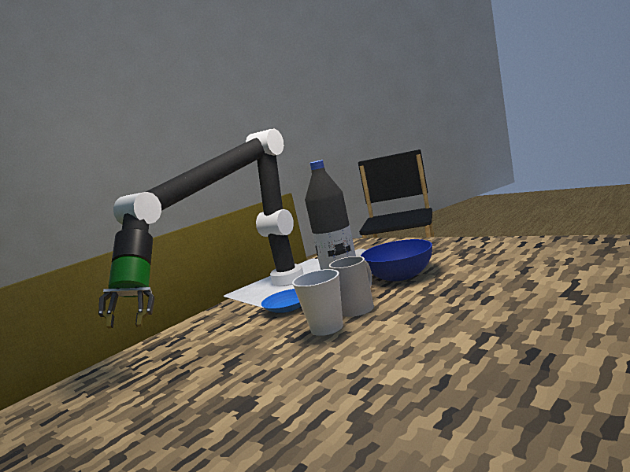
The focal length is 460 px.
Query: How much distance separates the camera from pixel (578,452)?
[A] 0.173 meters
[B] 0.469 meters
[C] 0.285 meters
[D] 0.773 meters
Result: [B] 0.469 meters
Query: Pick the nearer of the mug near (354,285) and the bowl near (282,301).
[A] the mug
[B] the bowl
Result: [A] the mug
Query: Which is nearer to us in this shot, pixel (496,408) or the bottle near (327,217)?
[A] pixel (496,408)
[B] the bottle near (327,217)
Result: [A] pixel (496,408)
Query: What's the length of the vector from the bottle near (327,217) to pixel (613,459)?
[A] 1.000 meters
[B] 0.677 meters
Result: [B] 0.677 meters
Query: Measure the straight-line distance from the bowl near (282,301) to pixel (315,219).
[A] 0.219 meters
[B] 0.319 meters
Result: [A] 0.219 meters
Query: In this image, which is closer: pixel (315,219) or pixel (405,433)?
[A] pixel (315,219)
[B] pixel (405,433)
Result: [B] pixel (405,433)
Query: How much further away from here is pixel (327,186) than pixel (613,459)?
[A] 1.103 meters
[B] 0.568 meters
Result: [B] 0.568 meters
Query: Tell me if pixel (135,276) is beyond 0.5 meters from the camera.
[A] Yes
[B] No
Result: [A] Yes
